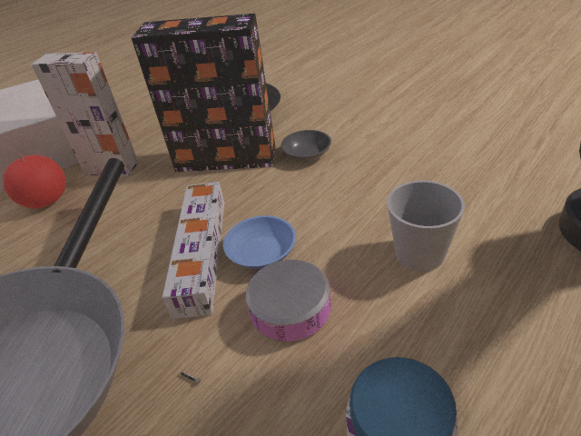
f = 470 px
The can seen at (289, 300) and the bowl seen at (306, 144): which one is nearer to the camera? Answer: the can
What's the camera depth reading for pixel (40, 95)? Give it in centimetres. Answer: ~77 cm
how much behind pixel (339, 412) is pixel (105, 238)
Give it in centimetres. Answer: ~21 cm
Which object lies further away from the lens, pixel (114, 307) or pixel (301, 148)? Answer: pixel (301, 148)
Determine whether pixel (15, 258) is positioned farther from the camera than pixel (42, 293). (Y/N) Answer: Y
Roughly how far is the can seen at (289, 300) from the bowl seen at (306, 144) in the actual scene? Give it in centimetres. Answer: ~33 cm
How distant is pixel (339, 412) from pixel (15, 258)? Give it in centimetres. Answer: ~45 cm
